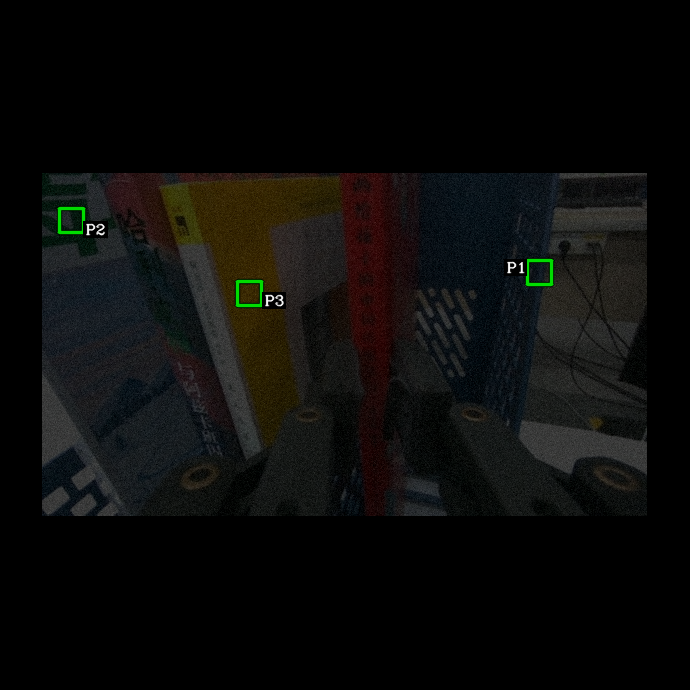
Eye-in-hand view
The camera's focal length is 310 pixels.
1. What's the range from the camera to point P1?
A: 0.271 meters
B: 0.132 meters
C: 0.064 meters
B
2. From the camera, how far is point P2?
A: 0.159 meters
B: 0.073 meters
A
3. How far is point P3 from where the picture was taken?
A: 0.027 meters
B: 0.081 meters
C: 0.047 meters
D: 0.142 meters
D
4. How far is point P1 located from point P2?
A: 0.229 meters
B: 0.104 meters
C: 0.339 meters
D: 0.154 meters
A
